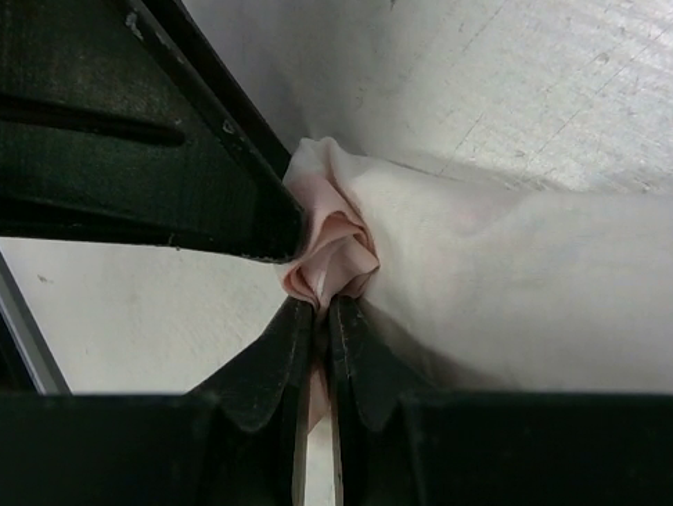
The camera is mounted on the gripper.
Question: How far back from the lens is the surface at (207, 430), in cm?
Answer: Its depth is about 3.6 cm.

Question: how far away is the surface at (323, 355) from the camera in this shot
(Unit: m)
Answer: The camera is 0.136 m from the surface at (323, 355).

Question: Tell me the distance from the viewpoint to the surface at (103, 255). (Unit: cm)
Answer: Roughly 27.1 cm.

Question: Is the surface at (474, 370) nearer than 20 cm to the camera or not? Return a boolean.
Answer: True

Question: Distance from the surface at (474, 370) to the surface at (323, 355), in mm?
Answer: Just about 36 mm.

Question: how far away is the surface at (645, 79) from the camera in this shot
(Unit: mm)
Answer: Roughly 99 mm.

